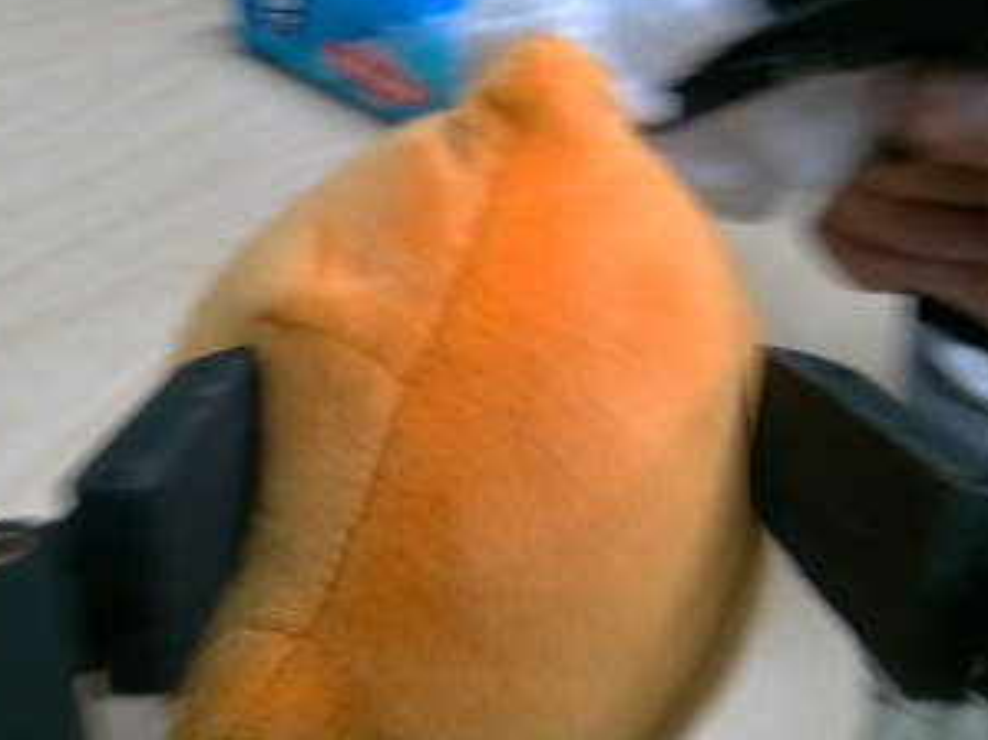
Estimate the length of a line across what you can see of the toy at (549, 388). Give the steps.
True size ≈ 6.5 cm
Endpoints: (262, 388), (755, 388)
Apparent size = 755 - 262 = 493 px
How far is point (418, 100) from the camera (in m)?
0.338
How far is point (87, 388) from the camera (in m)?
0.211
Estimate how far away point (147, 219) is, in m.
0.270
